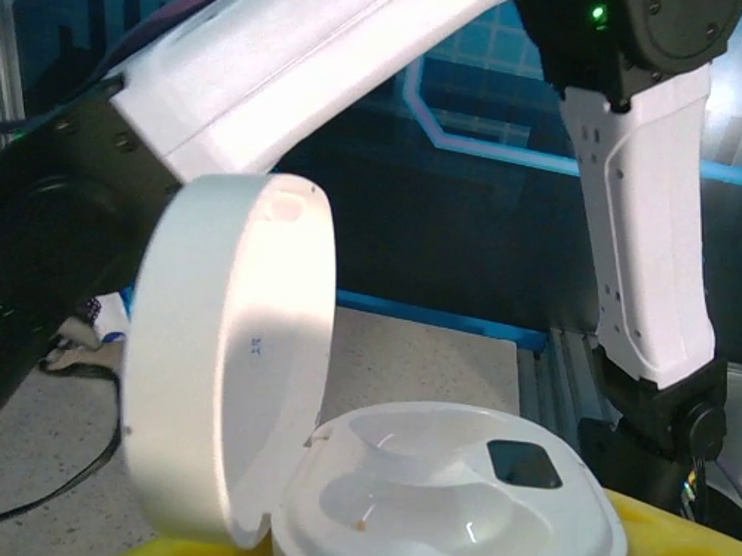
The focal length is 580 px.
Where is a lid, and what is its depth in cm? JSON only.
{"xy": [202, 358], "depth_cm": 5.0}
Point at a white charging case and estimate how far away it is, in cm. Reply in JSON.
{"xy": [445, 535], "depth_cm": 5.9}
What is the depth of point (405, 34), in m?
0.218
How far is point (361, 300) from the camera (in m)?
0.760
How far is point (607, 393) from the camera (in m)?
0.429
